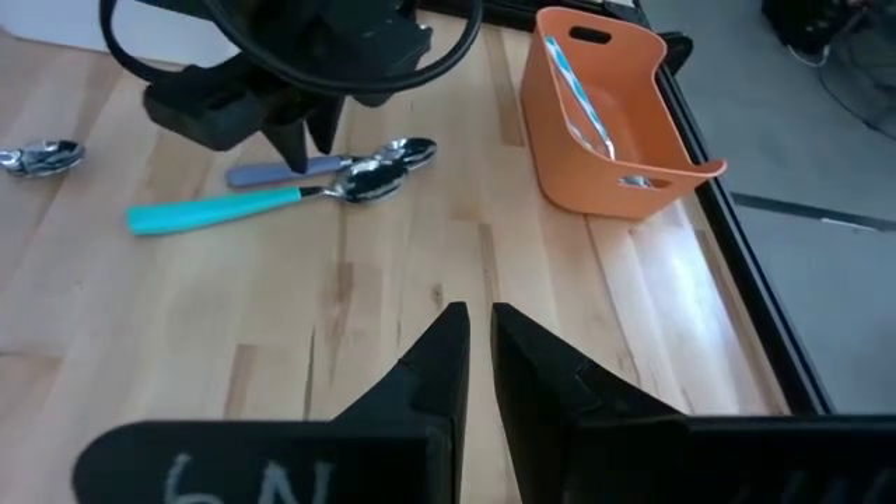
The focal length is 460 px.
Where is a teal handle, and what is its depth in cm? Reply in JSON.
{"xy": [165, 217], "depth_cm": 29.5}
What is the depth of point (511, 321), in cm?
9.5
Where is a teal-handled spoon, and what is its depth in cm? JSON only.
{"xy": [368, 181], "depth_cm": 35.2}
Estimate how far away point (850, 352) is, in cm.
155.2
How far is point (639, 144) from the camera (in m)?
0.461
